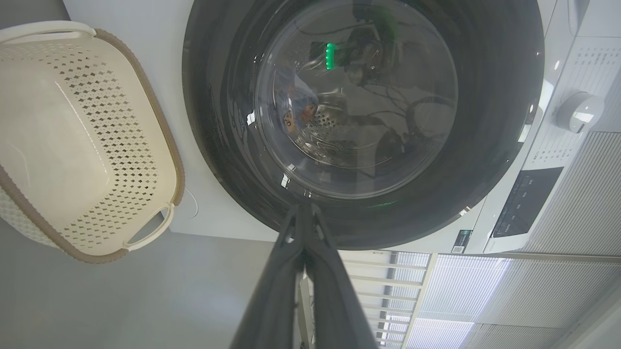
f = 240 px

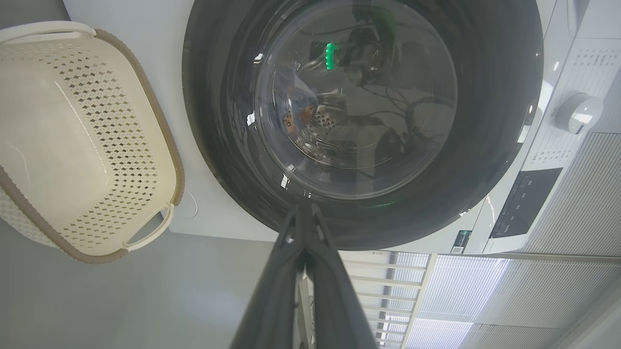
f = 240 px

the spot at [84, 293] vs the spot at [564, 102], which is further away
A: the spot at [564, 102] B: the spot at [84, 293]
B
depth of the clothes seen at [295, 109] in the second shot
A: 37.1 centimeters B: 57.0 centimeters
A
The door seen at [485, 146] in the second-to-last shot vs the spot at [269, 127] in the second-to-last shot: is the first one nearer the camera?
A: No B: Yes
B
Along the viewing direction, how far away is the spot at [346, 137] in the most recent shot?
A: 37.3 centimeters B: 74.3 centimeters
A
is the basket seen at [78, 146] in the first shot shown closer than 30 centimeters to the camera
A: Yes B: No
B
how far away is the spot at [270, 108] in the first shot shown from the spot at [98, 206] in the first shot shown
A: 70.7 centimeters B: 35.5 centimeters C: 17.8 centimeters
B
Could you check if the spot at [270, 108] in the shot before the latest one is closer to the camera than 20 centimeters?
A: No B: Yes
A
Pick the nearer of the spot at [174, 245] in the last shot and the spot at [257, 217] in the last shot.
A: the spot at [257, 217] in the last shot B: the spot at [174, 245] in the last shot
A
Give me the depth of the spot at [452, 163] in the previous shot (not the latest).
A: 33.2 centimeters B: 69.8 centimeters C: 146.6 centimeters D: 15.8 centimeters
A
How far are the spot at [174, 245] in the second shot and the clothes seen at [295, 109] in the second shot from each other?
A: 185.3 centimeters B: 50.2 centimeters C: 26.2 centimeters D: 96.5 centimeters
B
